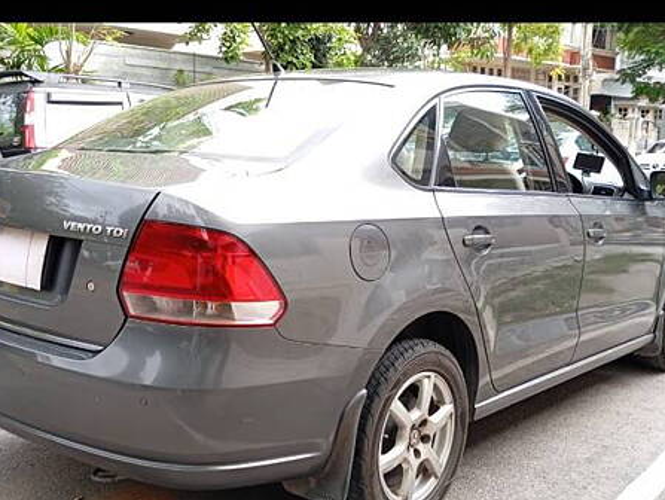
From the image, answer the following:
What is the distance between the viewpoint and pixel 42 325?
245 cm

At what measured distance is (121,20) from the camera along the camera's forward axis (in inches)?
115

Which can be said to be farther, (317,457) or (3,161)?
(3,161)

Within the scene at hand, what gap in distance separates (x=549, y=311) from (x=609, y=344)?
815 millimetres

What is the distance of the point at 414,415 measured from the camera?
2.84 metres

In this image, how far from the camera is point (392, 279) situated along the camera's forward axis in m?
2.63

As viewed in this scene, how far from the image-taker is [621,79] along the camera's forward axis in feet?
94.4

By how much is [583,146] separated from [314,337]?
4.61 metres

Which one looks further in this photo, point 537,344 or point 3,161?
point 537,344

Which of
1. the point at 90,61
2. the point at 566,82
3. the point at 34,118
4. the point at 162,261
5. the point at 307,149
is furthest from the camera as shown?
the point at 566,82

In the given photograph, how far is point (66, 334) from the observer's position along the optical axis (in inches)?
93.9

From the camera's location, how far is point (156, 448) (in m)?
2.23

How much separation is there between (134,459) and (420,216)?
124 centimetres

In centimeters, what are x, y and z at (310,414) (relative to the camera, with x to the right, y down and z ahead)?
(-7, 50, 241)

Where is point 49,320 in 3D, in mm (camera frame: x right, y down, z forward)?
(-867, 216, 2426)

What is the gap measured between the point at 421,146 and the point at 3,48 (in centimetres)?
1269

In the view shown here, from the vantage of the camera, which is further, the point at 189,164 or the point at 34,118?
the point at 34,118

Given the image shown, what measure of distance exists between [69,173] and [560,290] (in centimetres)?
216

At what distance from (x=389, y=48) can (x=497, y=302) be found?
1657 cm

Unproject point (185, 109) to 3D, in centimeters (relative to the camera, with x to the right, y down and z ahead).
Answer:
(-60, -57, 330)

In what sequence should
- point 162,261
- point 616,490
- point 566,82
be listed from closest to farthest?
1. point 162,261
2. point 616,490
3. point 566,82

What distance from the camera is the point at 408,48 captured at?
1918cm

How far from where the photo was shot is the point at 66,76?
25.9ft
